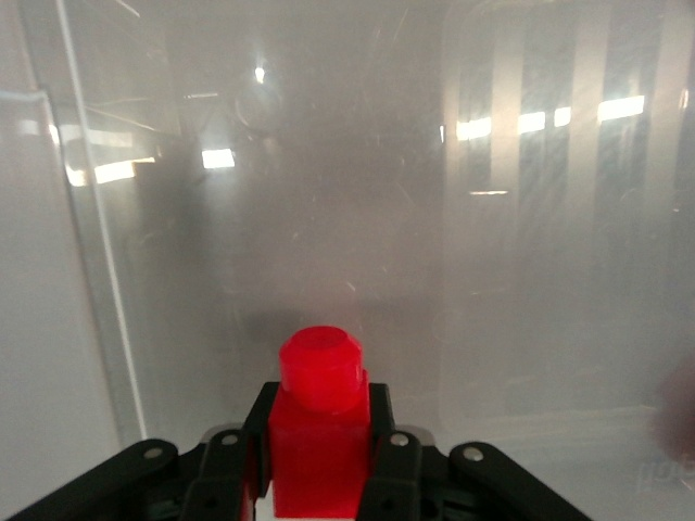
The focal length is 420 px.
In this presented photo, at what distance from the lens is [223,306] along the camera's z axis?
16.6 centimetres

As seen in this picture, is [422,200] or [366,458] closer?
[366,458]

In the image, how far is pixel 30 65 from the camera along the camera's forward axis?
0.144 metres

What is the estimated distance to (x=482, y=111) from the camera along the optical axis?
14.9 centimetres

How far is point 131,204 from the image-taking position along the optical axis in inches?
6.14

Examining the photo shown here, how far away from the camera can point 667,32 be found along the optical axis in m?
0.144

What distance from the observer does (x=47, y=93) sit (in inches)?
5.78

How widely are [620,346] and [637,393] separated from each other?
0.024 metres

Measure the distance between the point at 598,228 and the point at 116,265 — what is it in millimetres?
186

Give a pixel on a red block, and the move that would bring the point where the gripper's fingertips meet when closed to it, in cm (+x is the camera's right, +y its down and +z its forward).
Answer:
[320, 375], offset (0.2, -3.0, -4.1)

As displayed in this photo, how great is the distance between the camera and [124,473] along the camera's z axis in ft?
0.331

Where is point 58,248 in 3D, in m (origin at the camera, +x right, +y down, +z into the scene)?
(-0.113, -0.007, 0.162)

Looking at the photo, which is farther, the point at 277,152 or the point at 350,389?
the point at 277,152

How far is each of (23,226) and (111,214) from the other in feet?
0.118

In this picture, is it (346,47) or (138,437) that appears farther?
(138,437)

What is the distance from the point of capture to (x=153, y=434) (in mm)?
180

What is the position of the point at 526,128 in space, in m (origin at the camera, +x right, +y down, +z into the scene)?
(0.063, -0.049, 0.151)

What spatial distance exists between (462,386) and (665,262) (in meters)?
0.094
